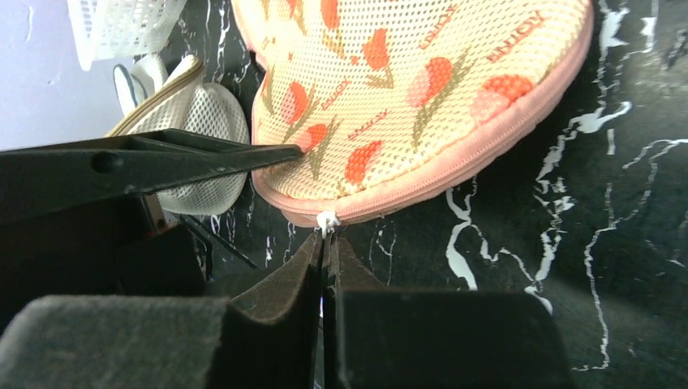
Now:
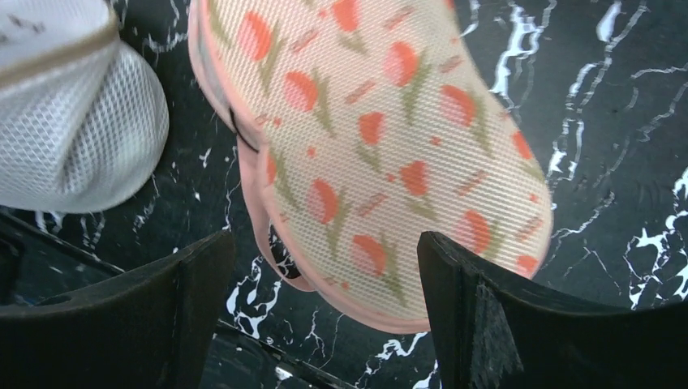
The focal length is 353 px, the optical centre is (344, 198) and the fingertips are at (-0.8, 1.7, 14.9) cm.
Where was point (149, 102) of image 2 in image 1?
[223, 119]
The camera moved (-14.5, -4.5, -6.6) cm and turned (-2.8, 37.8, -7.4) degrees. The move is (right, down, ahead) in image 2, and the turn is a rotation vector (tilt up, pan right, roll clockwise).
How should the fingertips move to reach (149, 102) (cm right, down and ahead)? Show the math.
In image 1: (223, 119)
Lens distortion: small
With the camera's turn undone = (223, 119) rotated by (2.8, -37.8, 7.4) degrees = (-173, -12)
Parallax in x = -173 - 149 = -322 px
Pixels from centre = -173 - 344 = -517 px
Depth = (focal length * move right - pixels from centre * move ahead) / parallax = (353 * (-14.5) - (-517) * (-6.6)) / (-322) = (-5118.5 - 3412.2) / (-322) = -8530.7 / (-322) = 26.5 cm
Right of the camera ≈ -14.8 cm
Down from the camera ≈ -7.3 cm
Offset = (right, down, depth) - fingertips = (-14.8, -7.3, 26.5) - (-0.8, 1.7, 14.9) = (-14.0, -9.0, 11.6) cm
Between the fingers? no
